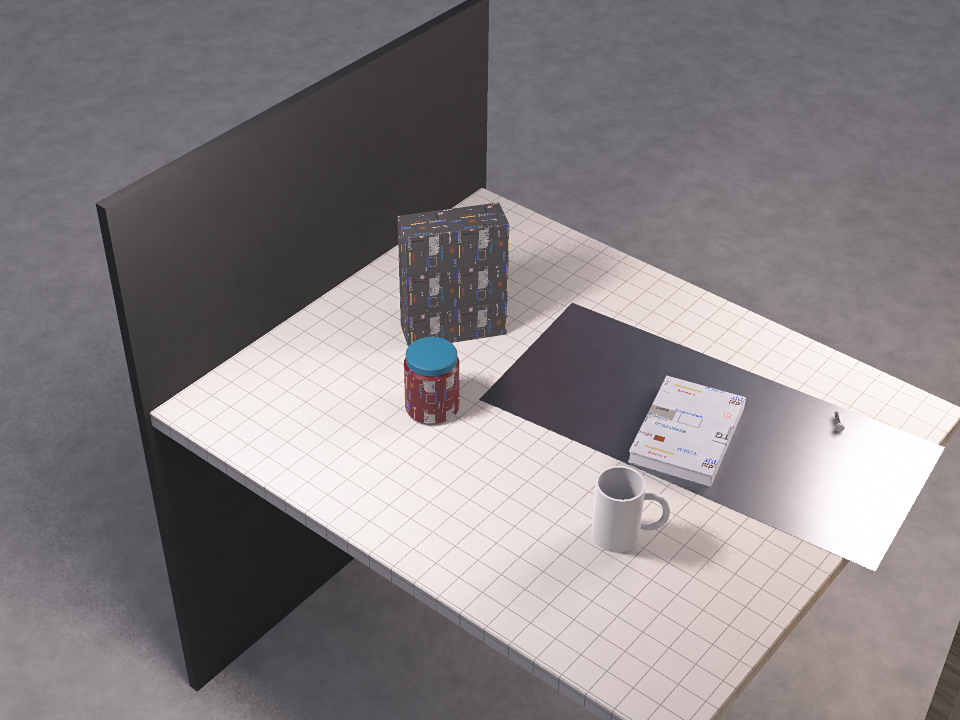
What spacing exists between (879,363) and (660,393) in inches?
51.82

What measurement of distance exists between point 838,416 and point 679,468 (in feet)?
0.918

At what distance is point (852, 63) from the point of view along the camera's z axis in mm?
4398

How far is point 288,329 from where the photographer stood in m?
2.313

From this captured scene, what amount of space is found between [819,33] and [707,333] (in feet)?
8.333

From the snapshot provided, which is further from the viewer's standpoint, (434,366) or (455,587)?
(434,366)

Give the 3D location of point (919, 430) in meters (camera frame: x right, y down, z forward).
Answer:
(0.659, 0.106, 2.148)

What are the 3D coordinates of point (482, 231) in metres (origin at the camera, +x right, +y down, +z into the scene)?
(0.004, -0.194, 2.165)

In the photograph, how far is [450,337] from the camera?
228.3 cm

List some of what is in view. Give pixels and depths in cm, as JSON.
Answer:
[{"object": "mug", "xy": [622, 509], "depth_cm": 190.0}, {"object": "box", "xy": [454, 273], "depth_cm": 220.3}]

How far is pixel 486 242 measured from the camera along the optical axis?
2.180 m

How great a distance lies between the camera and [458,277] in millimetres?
2210

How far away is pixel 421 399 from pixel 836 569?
635 mm

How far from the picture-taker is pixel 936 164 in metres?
3.966

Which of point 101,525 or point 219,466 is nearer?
point 219,466

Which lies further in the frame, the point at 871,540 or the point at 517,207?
the point at 517,207

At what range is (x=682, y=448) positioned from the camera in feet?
6.820

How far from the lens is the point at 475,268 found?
220.7 cm
